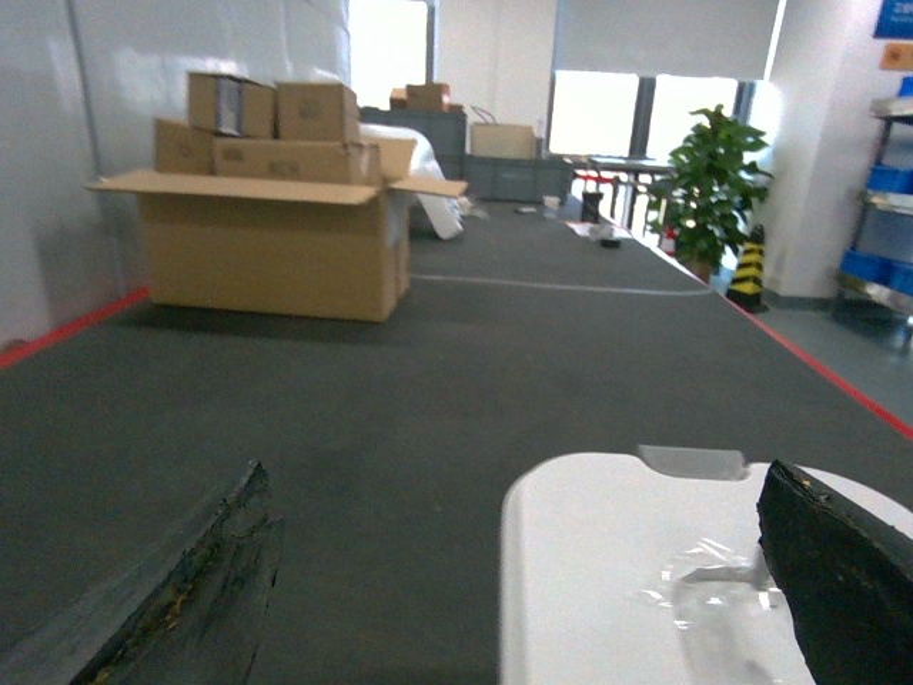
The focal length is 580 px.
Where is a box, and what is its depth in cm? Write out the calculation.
Pixel: (318, 113)
Endpoints: (318, 83), (318, 140)
Size in the image = 140 - 83 = 57 px
Actual size: about 9.5 cm
Distance = focal length * actual size / size in the image = 580 * 9.5 / 57 = 96.7 cm
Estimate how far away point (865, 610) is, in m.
0.075
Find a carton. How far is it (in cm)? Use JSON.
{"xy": [181, 146], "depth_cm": 105.1}
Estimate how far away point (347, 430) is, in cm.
71.3
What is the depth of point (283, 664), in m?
0.400
